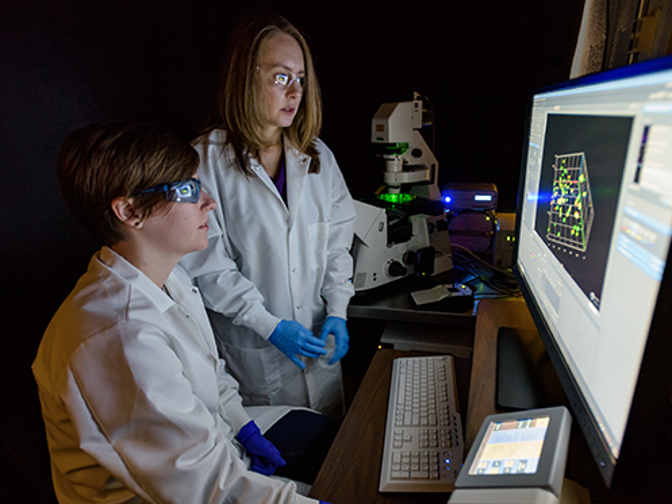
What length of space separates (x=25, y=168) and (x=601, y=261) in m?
1.83

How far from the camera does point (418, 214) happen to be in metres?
1.74

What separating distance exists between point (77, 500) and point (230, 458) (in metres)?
0.37

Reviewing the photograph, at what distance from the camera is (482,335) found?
1101 mm

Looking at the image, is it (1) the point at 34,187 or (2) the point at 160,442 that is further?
(1) the point at 34,187

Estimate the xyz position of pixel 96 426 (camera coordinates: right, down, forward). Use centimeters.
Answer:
(-46, 34, 80)

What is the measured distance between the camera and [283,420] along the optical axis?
129 cm

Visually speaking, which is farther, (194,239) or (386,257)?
(386,257)

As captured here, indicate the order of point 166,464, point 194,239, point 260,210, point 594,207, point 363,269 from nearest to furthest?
1. point 594,207
2. point 166,464
3. point 194,239
4. point 260,210
5. point 363,269

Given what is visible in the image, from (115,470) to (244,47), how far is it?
1.19 meters

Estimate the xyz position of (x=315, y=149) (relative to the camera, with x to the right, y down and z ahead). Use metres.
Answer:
(-0.08, -0.40, 1.58)

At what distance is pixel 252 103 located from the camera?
134cm

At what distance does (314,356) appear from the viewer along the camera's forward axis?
147 cm

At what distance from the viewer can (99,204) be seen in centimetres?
89

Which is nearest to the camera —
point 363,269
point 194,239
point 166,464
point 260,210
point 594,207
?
point 594,207

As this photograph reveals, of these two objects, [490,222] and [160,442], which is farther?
[490,222]

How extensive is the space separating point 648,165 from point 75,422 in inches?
39.5

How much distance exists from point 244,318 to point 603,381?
1111 millimetres

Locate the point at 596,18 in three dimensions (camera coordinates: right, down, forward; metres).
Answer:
(0.88, -0.79, 1.32)

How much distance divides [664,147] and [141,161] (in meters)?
0.92

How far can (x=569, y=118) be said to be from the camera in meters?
0.72

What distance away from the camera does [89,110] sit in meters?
1.82

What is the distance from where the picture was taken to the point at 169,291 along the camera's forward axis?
1.13 metres
